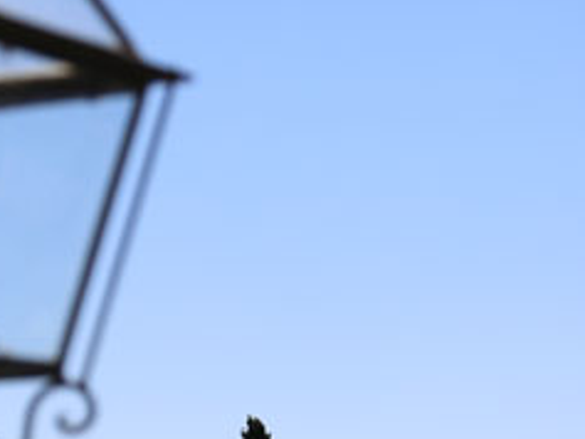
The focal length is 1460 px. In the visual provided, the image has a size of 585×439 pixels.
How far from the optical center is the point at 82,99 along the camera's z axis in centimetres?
243

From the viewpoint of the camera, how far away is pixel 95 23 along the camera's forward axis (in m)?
2.42

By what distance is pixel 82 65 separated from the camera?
2.39 metres

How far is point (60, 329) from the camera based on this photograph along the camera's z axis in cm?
245

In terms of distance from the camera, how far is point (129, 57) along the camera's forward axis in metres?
2.44
